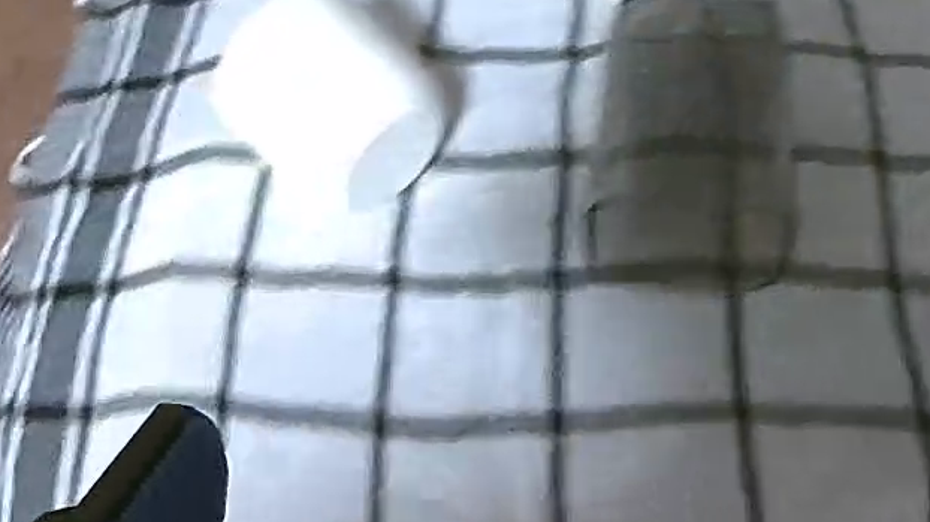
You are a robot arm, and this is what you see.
Input: Does the left side of the frame lie nearer to the white cup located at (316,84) than the right side does?
[A] yes
[B] no
Output: [A] yes
Input: If the image were mistakenly rotated 180 degrees, which side of centre would the white cup land on, left or right?
[A] left
[B] right
Output: [B] right
